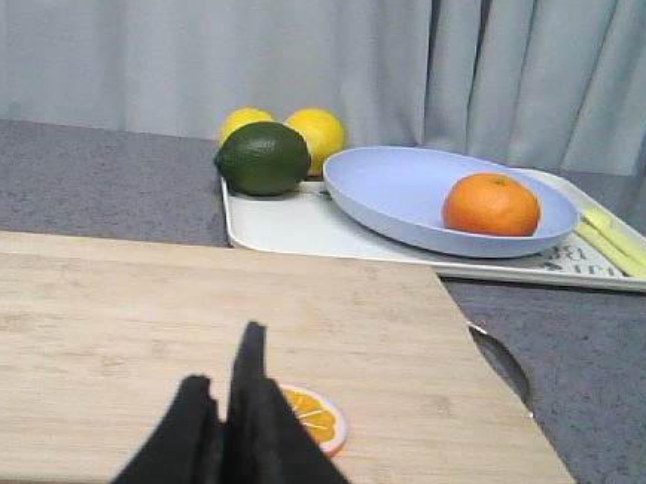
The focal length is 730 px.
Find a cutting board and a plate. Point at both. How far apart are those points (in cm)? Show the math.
Cutting board: pixel (48, 359), depth ≈ 38.8 cm
Plate: pixel (392, 191), depth ≈ 73.1 cm
Offset in the image plane ≈ 28.4 cm
Depth offset = 73.1 - 38.8 = 34.3 cm
Distance = √(offset in the image plane² + depth offset²) = √(28.4² + 34.3²) = 44.5 cm
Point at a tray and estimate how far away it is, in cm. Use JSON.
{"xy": [302, 222], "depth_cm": 63.8}
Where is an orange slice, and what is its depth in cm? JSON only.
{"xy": [326, 423], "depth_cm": 35.9}
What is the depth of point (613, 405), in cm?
43.8
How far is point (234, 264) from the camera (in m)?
0.51
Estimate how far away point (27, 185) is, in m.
0.65
